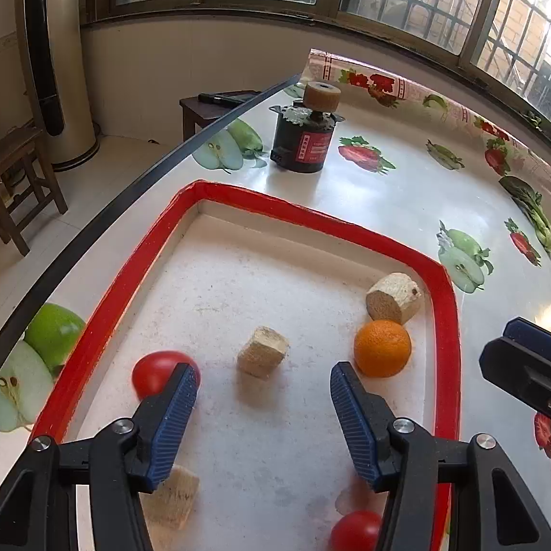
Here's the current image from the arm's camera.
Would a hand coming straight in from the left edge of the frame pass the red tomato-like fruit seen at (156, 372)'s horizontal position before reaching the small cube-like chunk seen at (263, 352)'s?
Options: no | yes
yes
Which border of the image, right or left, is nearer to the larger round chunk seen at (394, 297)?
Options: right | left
right
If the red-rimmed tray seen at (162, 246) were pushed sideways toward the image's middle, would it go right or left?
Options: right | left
right
